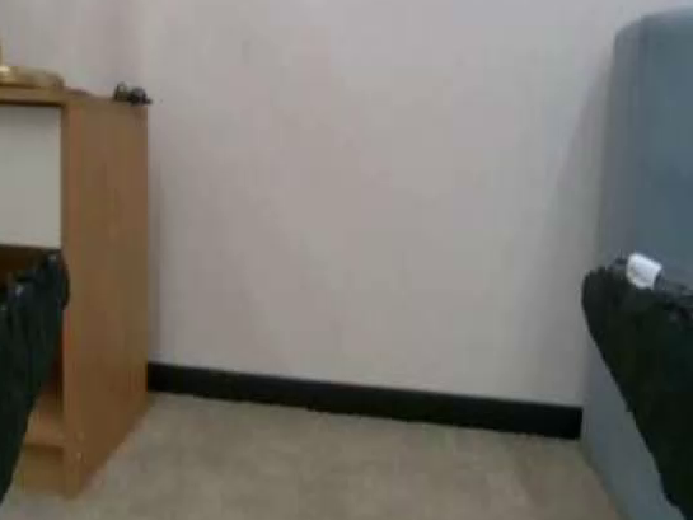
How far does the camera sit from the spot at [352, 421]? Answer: 118.9cm
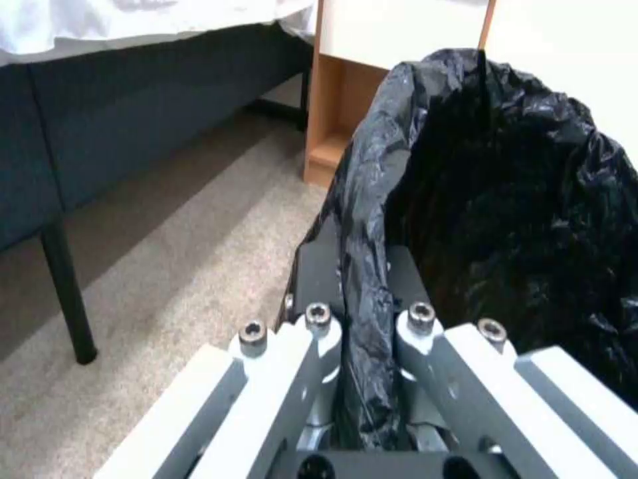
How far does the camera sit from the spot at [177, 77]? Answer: 51.1cm
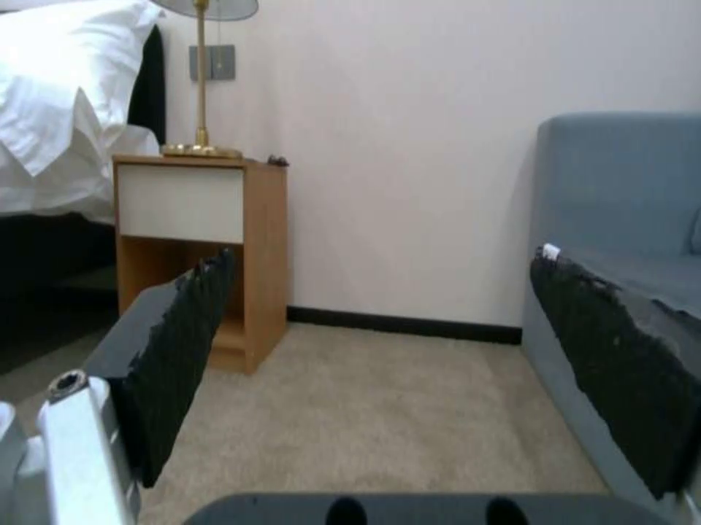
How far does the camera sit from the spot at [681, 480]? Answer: 7.6cm
